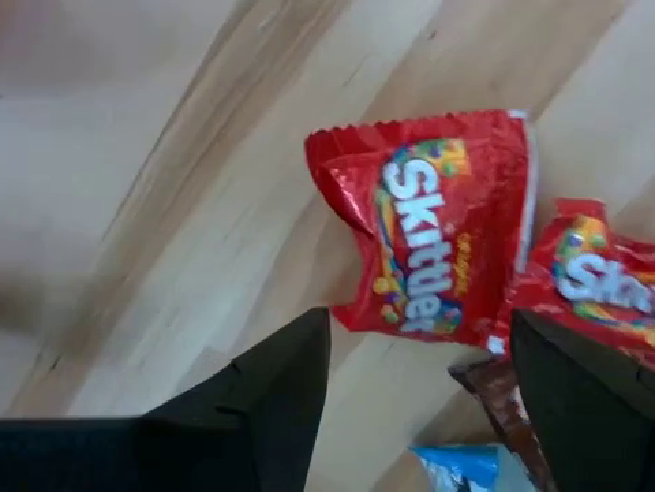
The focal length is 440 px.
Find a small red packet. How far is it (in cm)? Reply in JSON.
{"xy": [425, 179], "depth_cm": 11.9}
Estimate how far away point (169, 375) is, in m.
0.15
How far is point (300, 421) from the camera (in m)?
0.08
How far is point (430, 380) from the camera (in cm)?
16.2
